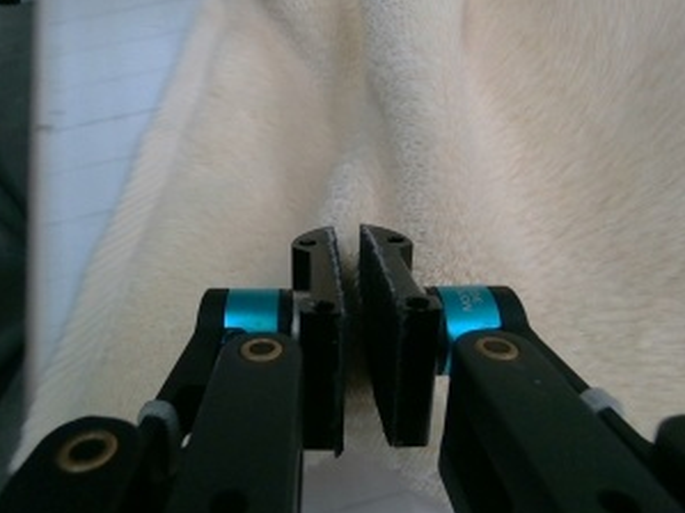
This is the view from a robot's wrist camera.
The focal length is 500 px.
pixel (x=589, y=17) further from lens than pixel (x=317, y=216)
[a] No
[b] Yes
b
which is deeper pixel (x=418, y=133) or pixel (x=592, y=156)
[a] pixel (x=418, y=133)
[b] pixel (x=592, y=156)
b
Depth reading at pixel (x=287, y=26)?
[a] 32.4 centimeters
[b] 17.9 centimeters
b
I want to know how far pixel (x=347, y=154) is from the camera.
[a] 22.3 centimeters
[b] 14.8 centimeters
b
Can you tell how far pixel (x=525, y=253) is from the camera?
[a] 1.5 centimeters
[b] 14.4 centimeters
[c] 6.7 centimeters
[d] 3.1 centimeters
b
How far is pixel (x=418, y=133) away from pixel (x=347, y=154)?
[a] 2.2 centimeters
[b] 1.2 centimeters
a
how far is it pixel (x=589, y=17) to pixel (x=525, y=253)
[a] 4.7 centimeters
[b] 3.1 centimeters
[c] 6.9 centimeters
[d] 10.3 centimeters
d
